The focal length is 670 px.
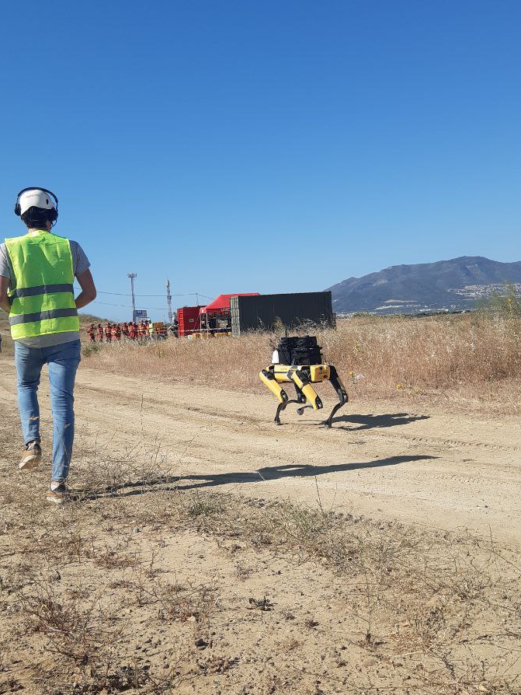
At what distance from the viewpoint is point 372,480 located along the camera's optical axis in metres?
5.42

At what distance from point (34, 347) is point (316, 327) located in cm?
1463

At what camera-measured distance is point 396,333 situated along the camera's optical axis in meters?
14.1

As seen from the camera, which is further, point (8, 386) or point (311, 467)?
point (8, 386)

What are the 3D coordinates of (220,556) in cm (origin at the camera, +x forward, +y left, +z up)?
(364, 21, -111)

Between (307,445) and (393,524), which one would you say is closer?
(393,524)

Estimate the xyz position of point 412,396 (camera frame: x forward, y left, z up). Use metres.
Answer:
(10.04, -2.26, -0.72)

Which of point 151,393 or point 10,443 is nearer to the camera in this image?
point 10,443

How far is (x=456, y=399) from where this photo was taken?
9.46 metres

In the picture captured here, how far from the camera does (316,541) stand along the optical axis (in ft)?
12.4

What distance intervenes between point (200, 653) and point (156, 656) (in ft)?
0.55

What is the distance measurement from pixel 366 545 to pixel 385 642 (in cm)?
108

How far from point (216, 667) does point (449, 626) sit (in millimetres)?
950

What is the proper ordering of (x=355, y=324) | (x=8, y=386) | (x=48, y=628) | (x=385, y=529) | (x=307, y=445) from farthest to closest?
(x=355, y=324)
(x=8, y=386)
(x=307, y=445)
(x=385, y=529)
(x=48, y=628)

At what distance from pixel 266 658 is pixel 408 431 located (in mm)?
5409

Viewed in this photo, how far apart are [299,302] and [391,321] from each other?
31.6ft

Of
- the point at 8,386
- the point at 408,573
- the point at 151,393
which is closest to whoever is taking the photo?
the point at 408,573

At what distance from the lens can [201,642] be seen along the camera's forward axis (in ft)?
8.81

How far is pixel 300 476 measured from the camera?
5685 millimetres

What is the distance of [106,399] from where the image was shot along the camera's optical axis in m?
12.7

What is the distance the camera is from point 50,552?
12.2ft

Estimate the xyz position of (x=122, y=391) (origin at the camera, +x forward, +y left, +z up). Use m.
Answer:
(14.06, 2.89, -0.92)

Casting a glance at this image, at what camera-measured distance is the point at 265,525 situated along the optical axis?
4138mm
